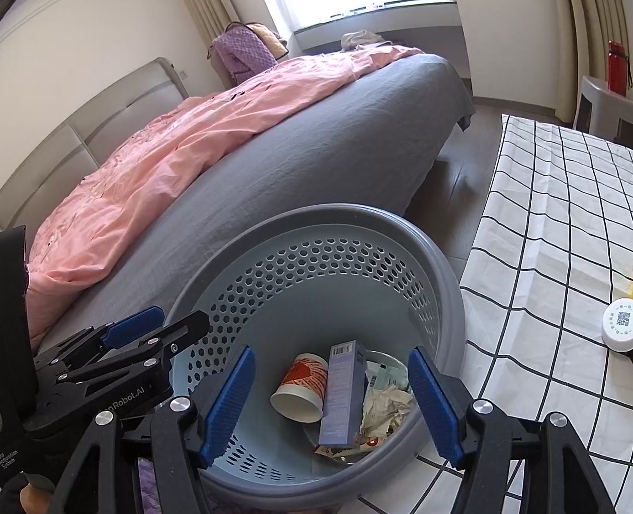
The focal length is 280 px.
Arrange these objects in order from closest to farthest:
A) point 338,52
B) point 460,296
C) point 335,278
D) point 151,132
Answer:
point 460,296 < point 335,278 < point 151,132 < point 338,52

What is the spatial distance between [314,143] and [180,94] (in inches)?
87.41

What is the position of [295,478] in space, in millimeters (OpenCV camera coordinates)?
(-20, 177, 174)

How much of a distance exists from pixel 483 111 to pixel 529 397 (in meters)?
1.876

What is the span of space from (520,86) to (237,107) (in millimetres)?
1748

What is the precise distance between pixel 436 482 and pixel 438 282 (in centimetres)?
12.4

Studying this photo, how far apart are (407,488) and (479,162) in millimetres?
1291

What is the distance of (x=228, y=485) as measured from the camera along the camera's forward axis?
119 mm

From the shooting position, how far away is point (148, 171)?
51.0 cm

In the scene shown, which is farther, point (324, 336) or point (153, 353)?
point (324, 336)

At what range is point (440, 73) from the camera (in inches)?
27.67

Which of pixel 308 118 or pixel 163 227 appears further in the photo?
pixel 308 118

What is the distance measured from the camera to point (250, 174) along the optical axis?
1.253 ft

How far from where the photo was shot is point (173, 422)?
2.47 inches

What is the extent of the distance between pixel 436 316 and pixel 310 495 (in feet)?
0.464

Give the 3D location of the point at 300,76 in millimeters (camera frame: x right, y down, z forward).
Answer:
(-43, -431, 567)

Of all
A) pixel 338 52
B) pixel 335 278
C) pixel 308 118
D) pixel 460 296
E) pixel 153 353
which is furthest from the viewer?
pixel 338 52

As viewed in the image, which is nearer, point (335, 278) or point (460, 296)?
point (460, 296)

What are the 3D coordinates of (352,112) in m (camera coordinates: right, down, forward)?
(0.063, -0.275, 0.478)

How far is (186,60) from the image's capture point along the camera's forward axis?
1768mm

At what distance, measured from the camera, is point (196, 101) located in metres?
1.639

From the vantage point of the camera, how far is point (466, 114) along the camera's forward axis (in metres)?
0.904

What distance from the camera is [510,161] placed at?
0.252 metres
